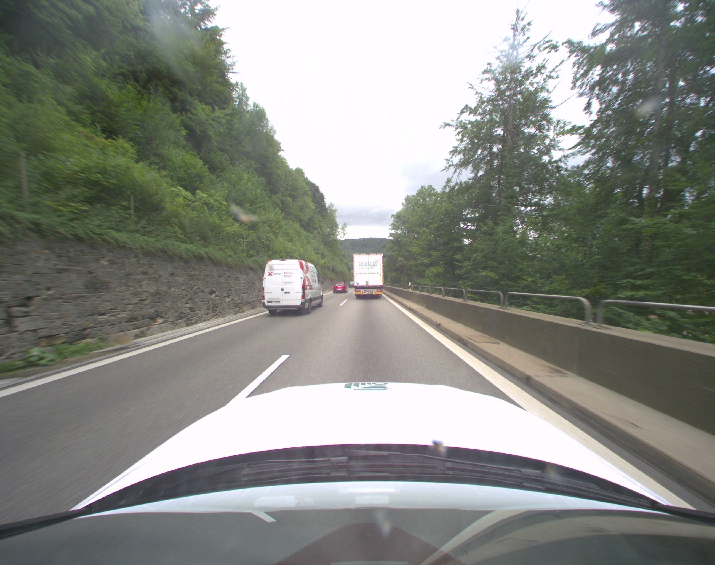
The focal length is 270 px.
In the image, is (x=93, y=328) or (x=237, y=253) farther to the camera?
(x=237, y=253)

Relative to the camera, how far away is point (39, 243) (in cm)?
560

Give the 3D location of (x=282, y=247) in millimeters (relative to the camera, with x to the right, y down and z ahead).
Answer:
(-7133, -2923, 23886)

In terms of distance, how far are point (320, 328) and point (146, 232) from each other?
658 cm

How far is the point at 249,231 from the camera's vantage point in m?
18.9

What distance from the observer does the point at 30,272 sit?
5291 mm

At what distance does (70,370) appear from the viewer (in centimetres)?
469

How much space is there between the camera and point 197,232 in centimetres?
1162

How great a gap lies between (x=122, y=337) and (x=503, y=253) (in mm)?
21199

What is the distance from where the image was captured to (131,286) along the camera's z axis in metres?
7.48

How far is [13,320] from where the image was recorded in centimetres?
489

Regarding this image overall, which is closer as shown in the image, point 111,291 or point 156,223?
point 111,291

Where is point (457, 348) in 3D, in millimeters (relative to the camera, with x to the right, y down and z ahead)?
(2157, 1502, 6064)

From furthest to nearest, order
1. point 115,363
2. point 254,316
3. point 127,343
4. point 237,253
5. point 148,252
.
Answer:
1. point 237,253
2. point 254,316
3. point 148,252
4. point 127,343
5. point 115,363

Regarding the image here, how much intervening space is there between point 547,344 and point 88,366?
8.20 metres

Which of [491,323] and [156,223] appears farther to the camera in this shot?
[156,223]

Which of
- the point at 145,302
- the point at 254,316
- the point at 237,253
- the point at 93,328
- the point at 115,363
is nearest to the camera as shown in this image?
the point at 115,363

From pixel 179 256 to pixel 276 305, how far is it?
3.88 metres

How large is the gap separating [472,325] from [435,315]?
300 centimetres

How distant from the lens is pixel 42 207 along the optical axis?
601 cm

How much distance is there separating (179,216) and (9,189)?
16.2ft

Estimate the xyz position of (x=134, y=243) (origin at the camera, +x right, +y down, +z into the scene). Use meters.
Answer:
(-6.77, -1.09, 7.95)

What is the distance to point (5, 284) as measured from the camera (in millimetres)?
4885
